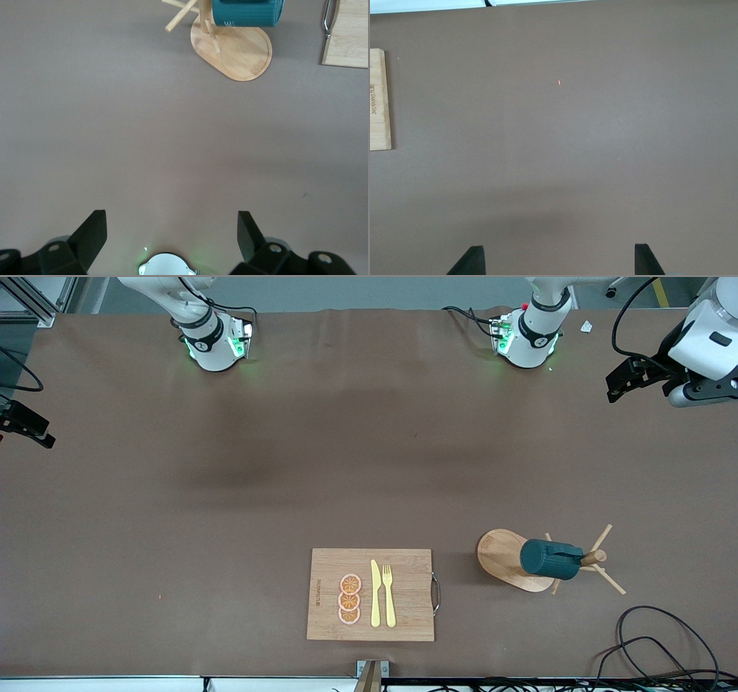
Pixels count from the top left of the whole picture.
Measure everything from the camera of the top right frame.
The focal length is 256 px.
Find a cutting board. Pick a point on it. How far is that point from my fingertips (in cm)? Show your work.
Where the fingertips would meet: pixel (560, 249), depth: about 16.4 cm
Cutting board: pixel (376, 99), depth: about 58.9 cm
Forward = object depth - fingertip depth = 58.9 - 16.4 = 42.5 cm
Right of the fingertips: about -45.6 cm
Down from the fingertips: about -19.2 cm
Distance = sqrt(forward^2 + right^2 + down^2) = sqrt(42.5^2 + (-45.6)^2 + (-19.2)^2) = 65.2 cm
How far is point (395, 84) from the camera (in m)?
0.606
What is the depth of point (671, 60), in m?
0.607
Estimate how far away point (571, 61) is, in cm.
60.7
